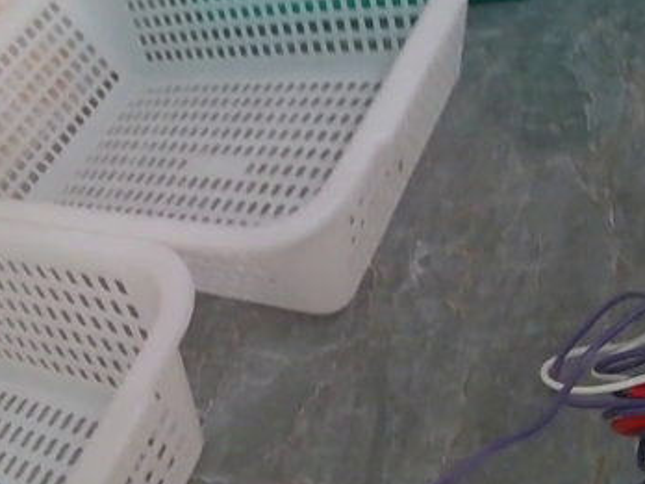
lens-to-pixel <271, 471> distance (centimetres) ... 32.5
pixel <375, 49> camera distance (centimetres) ... 48.4
lens-to-pixel <49, 114> distance (centimetres) ... 53.4
